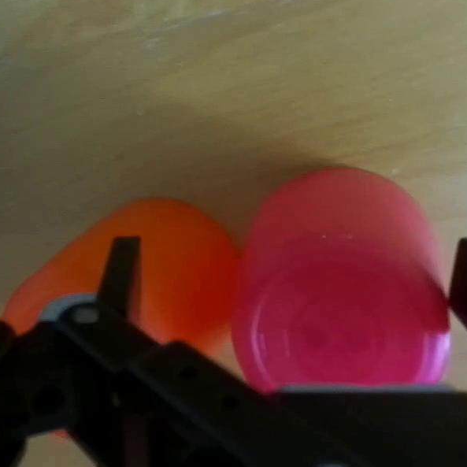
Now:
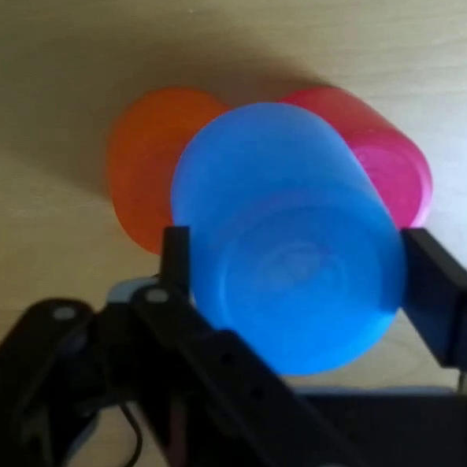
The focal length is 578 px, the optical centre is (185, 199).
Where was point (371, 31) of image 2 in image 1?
[375, 89]
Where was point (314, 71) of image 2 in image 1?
[309, 154]
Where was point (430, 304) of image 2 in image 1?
on the gripper
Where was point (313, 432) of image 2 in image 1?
on the gripper
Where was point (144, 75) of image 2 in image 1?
[105, 194]
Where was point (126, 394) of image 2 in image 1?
on the gripper
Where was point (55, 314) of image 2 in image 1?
on the gripper
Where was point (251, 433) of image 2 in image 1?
on the gripper
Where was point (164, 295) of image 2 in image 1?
on the gripper
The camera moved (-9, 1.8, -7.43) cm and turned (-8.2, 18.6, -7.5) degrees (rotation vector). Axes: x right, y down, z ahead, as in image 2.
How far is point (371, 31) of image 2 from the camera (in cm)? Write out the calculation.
Same point in image 1: (375, 89)
Lens distortion: small
With the camera's turn undone = (375, 89) rotated by (8.2, -18.6, 7.5) degrees = (202, 22)
Parallax in x = 202 - 371 = -169 px
Pixels from centre = 202 - 185 = 17 px
Depth = (focal length * move right - pixels from centre * move ahead) / parallax = (578 * (-9) - 17 * (-7.43)) / (-169) = (-5202 - (-126.31)) / (-169) = -5075.69 / (-169) = 30.0 cm
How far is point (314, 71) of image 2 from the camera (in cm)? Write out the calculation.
Same point in image 1: (309, 154)
Lens distortion: small
With the camera's turn undone = (309, 154) rotated by (8.2, -18.6, 7.5) degrees = (130, 75)
Parallax in x = 130 - 314 = -184 px
Pixels from centre = 130 - 185 = -55 px
Depth = (focal length * move right - pixels from centre * move ahead) / parallax = (578 * (-9) - (-55) * (-7.43)) / (-184) = (-5202 - 408.65) / (-184) = -5610.65 / (-184) = 30.5 cm
